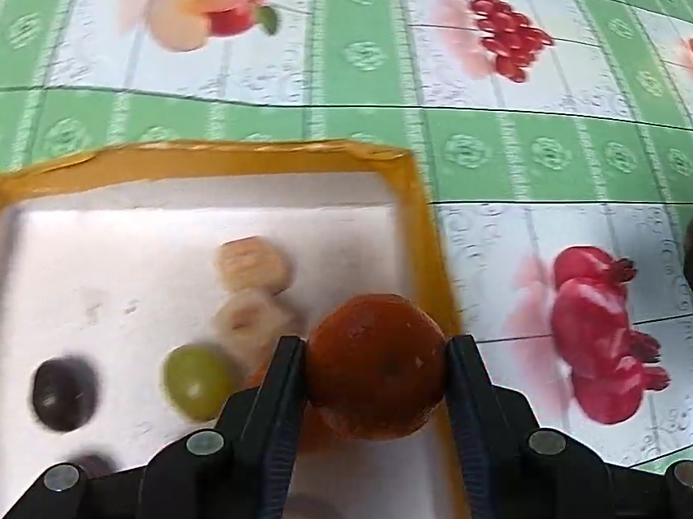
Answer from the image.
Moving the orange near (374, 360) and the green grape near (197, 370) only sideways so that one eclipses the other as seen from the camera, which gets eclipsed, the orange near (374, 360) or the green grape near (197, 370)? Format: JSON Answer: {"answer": "the green grape"}
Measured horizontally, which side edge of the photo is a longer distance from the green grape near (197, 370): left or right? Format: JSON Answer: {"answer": "right"}
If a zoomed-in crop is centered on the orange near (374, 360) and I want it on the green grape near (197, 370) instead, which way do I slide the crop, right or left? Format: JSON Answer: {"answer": "left"}
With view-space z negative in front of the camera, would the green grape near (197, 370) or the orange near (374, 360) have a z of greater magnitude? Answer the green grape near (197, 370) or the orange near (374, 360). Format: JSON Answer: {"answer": "the green grape"}
